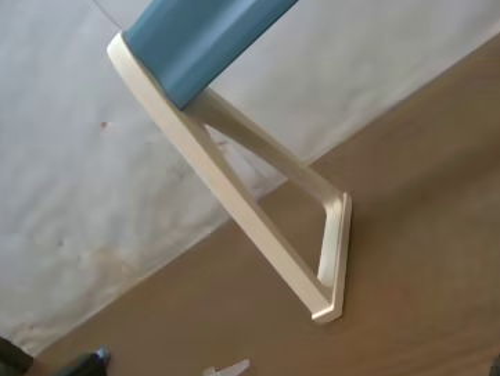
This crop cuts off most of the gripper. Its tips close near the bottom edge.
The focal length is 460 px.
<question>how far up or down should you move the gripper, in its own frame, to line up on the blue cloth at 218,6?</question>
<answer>Up: 2.2 in.</answer>
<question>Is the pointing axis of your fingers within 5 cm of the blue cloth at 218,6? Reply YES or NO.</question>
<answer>NO.</answer>
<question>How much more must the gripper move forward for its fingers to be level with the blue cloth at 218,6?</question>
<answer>10.5 in.</answer>
